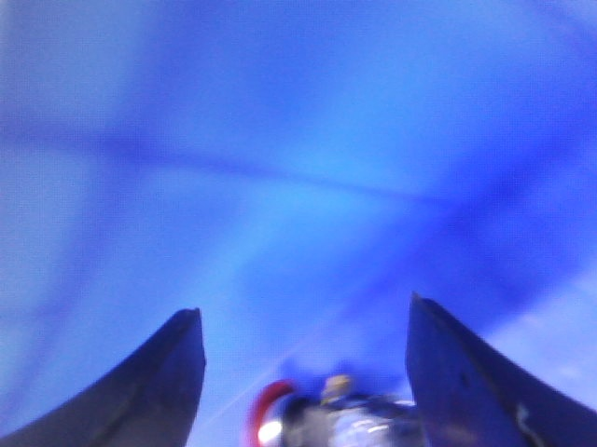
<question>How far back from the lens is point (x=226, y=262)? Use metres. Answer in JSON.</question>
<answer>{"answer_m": 0.157}</answer>
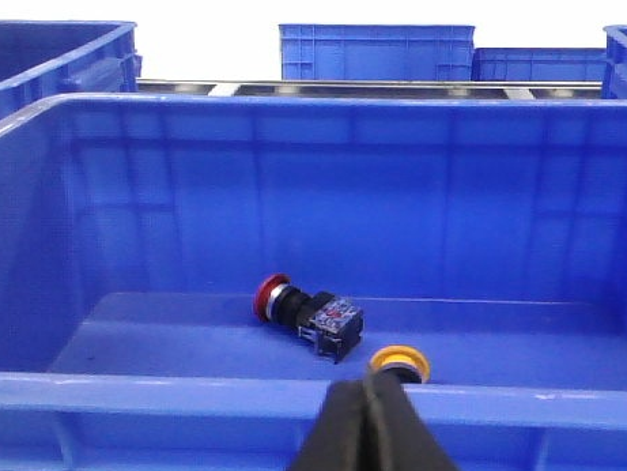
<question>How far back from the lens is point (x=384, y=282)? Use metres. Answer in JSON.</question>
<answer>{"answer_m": 0.520}</answer>
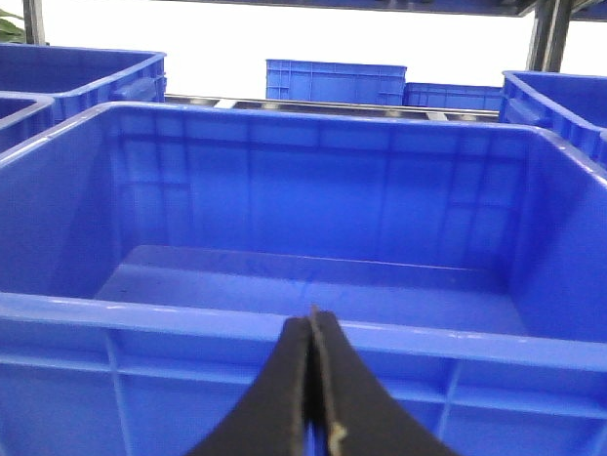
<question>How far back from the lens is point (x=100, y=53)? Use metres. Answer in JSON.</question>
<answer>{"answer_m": 0.773}</answer>
